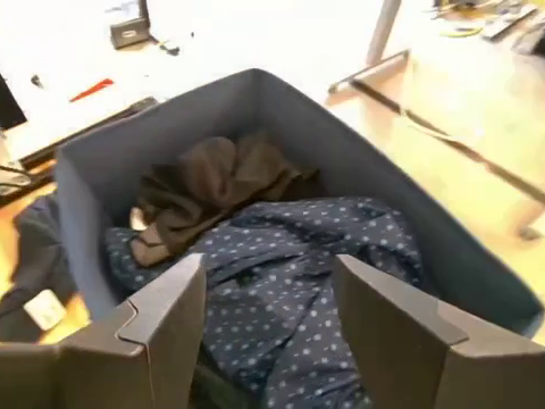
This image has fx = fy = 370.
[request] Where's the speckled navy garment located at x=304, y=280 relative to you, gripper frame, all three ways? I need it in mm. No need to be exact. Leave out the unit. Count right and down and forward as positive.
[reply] [48, 114, 177]
